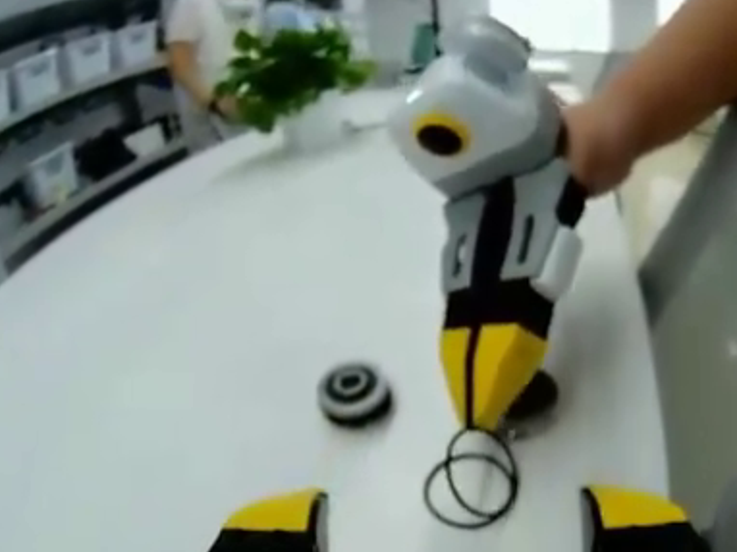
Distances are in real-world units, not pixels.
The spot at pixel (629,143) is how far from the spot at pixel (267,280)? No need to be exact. They're about 33 centimetres apart.
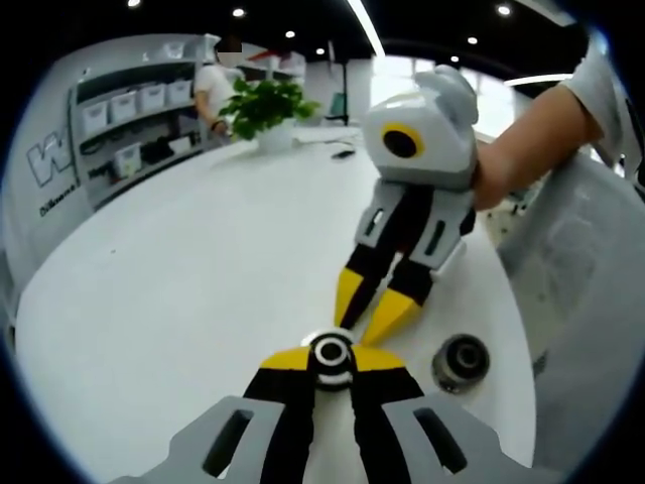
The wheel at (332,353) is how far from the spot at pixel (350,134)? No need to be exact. They're about 120 centimetres apart.
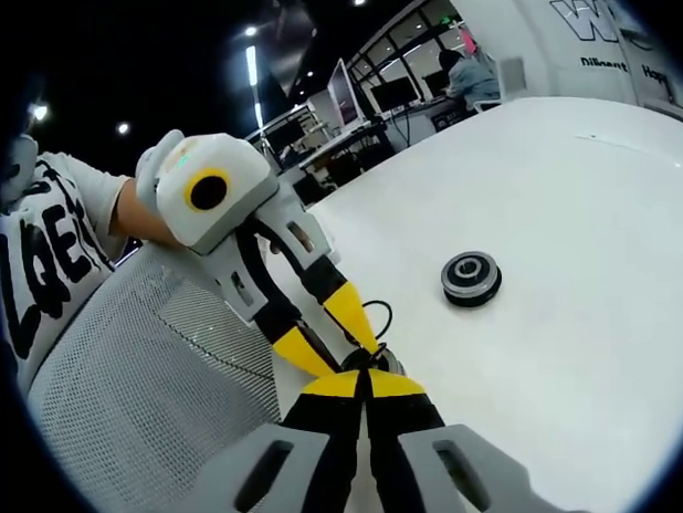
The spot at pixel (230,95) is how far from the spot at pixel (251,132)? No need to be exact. They're about 136 centimetres apart.
